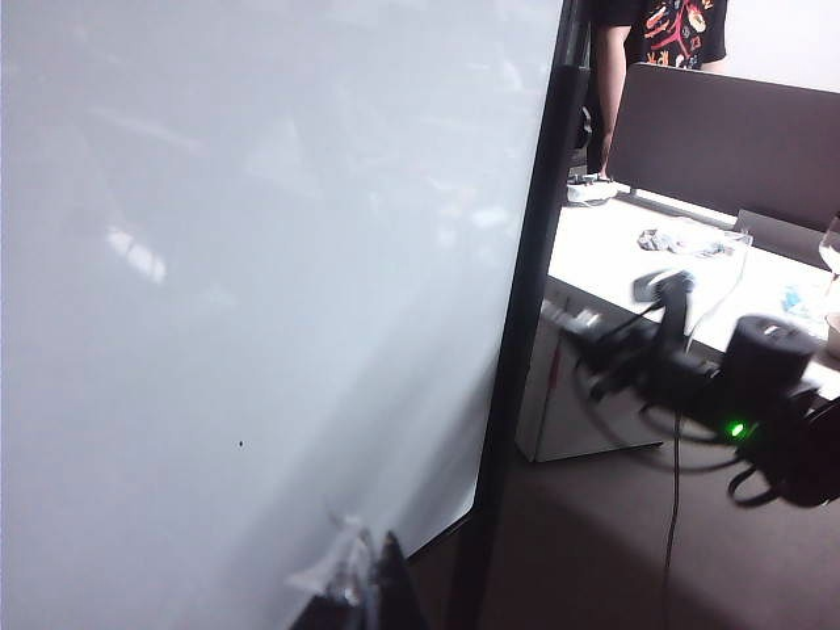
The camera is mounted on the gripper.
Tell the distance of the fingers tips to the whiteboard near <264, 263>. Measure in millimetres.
roughly 276 millimetres
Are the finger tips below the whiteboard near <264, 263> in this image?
yes
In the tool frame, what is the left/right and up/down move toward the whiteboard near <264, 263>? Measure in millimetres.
left: 90 millimetres, down: 62 millimetres
